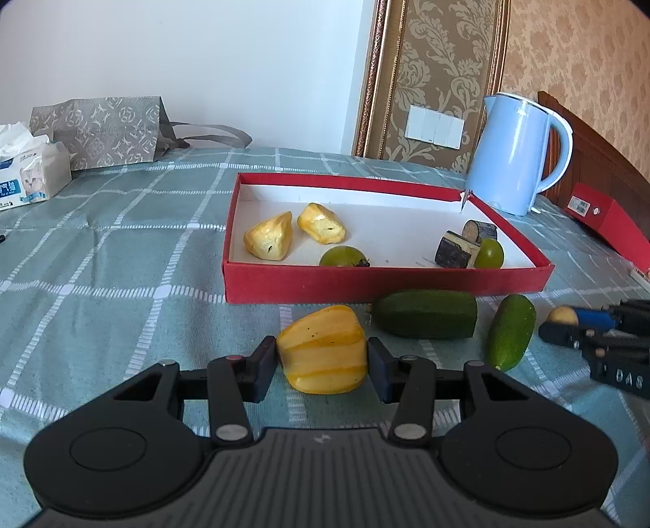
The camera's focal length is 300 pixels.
how far away is pixel (239, 321) from the light blue kettle at (516, 154)
=> 56.9 centimeters
In terms of distance from the camera, does the red tray at (366, 282) exceed the grey patterned bag at (102, 134)?
=> No
For this image, is the camera closer to pixel (287, 463) or not, when compared with the light blue kettle at (516, 154)?
=> Yes
